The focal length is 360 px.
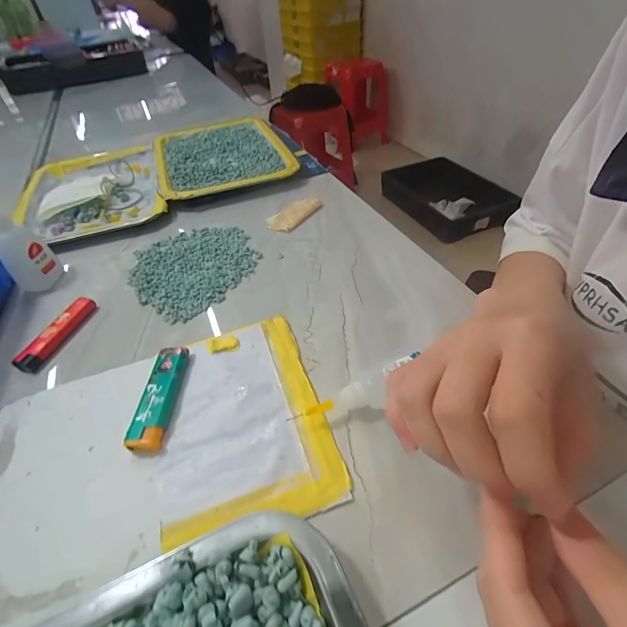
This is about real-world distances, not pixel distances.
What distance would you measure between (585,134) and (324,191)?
28.2 centimetres

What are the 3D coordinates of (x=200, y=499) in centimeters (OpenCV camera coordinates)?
(-6.5, 10.7, 20.4)

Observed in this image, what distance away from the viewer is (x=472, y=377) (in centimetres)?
13.9

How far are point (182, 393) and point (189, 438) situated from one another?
0.111 ft

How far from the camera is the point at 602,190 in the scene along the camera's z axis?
19.3cm

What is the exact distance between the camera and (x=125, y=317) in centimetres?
32.8

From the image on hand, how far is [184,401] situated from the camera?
249 millimetres

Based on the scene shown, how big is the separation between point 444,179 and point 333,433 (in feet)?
7.15

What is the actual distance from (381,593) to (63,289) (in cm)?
38.3

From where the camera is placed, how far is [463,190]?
1.96 meters

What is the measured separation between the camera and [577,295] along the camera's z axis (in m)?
0.23

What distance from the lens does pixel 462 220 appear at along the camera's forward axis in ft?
5.90

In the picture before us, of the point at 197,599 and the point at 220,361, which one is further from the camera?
the point at 220,361

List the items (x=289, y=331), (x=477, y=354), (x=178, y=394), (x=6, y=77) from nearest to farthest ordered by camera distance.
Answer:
(x=477, y=354), (x=178, y=394), (x=289, y=331), (x=6, y=77)

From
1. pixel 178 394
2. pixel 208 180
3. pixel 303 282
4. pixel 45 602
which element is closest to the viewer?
pixel 45 602

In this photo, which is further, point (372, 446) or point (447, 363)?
point (372, 446)

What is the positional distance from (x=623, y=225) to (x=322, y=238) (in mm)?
254

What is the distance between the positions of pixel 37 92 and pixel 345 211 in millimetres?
1482

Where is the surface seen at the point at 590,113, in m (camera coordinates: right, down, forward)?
(0.190, -0.138, 0.245)

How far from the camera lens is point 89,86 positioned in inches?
47.59

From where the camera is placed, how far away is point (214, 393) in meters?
0.25

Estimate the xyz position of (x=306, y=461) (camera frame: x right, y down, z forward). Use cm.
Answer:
(-0.4, 9.0, 21.6)
